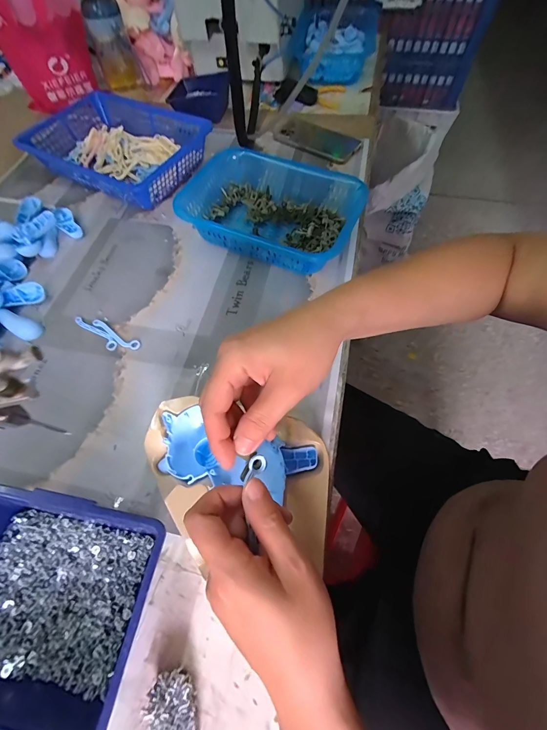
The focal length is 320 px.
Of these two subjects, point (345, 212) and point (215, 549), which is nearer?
point (215, 549)

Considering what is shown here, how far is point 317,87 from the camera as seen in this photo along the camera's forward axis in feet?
2.253

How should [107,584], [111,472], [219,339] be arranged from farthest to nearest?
[219,339] → [111,472] → [107,584]

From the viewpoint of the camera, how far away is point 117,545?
29.6 centimetres

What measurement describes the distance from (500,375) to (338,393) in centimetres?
104.3

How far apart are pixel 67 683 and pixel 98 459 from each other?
0.599ft

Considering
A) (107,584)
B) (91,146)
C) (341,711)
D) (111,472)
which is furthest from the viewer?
(91,146)

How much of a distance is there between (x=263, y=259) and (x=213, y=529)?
377 millimetres

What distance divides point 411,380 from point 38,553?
1.119 meters

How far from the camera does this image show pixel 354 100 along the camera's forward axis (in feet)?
2.264

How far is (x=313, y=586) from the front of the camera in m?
0.190

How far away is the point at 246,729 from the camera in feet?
0.844

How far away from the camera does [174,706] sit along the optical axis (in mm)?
247

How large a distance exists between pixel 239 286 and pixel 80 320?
8.81 inches

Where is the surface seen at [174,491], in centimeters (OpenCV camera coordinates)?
(-9.1, 11.5, 29.1)

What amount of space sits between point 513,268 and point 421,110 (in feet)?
3.902

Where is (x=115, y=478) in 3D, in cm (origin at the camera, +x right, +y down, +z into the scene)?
(-17.2, 12.3, 34.8)

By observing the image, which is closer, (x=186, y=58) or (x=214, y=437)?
(x=214, y=437)

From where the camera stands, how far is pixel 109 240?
0.512 meters

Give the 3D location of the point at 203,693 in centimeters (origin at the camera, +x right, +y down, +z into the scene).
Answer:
(-5.8, 27.4, 26.6)

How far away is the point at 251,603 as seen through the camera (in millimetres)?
179

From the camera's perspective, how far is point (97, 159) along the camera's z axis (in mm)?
590

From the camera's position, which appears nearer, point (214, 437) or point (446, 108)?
point (214, 437)
